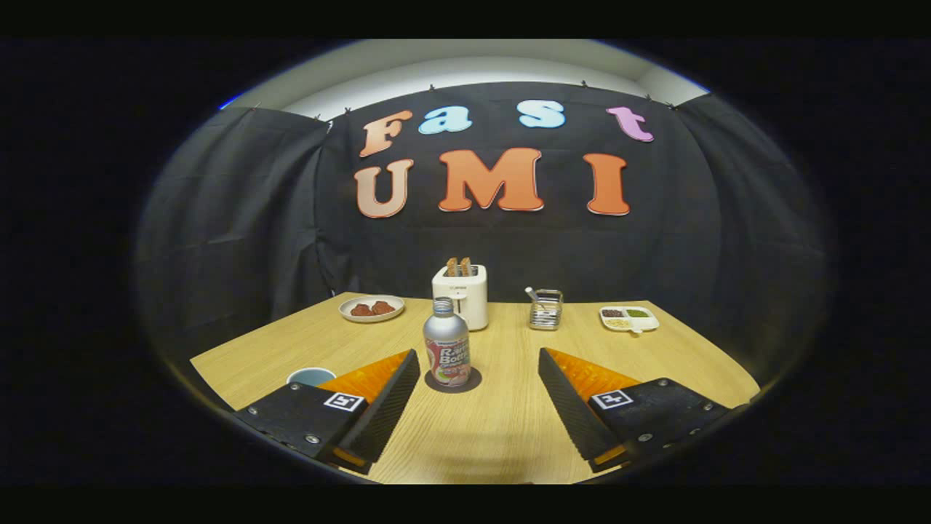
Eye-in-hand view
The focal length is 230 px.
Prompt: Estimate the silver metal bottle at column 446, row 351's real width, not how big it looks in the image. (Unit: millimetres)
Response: approx. 65 millimetres

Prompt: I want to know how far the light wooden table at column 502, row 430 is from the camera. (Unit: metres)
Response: approx. 0.247 metres

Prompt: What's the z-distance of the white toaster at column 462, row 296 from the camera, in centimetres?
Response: approx. 58.5 centimetres

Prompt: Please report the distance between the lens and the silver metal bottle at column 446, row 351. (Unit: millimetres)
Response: approx. 330 millimetres

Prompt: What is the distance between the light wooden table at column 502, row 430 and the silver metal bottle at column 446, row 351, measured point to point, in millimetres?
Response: approx. 165 millimetres

